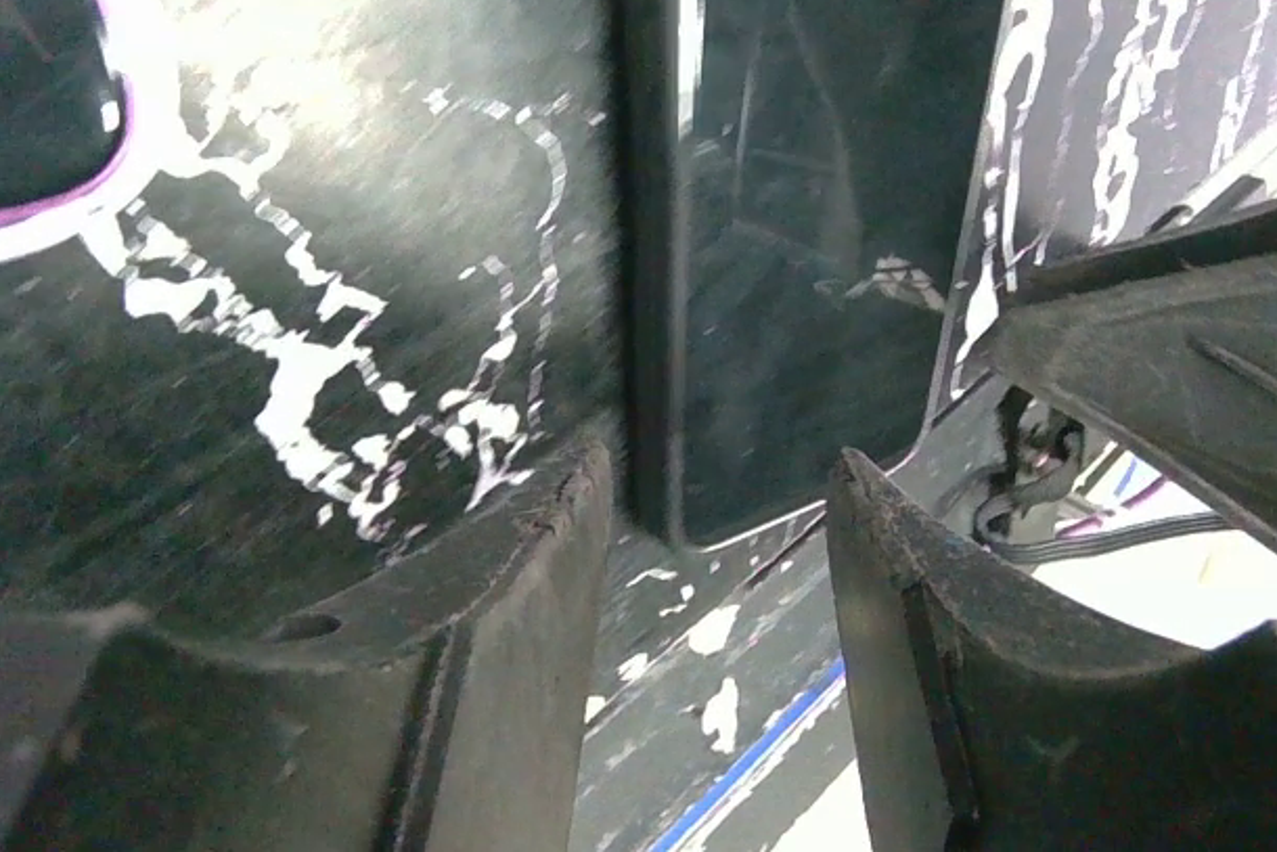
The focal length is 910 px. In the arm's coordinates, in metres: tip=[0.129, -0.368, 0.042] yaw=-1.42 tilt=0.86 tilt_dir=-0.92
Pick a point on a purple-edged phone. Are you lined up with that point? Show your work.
Purple-edged phone: at (15, 61)
Going straight down, the gripper lands at: (636, 420)
Offset right in the picture ~ -0.072 m
Offset up in the picture ~ 0.073 m
Picture right, in the arm's axes = (cos(yaw), sin(yaw)) = (cos(-1.42), sin(-1.42)) = (0.150, -0.989)
Picture up, in the arm's axes = (-sin(yaw), cos(yaw)) = (0.989, 0.150)
Move = offset right * picture right + offset up * picture up = -0.072 * (0.150, -0.989) + 0.073 * (0.989, 0.150) = (0.061, 0.082) m
Target = tip + move = (0.129, -0.368) + (0.061, 0.082) = (0.190, -0.286) m
Length of the move = sqrt(0.061**2 + 0.082**2) = 0.102 m
Lined up (within 0.02 m)? 0.102 >= 0.02, so no
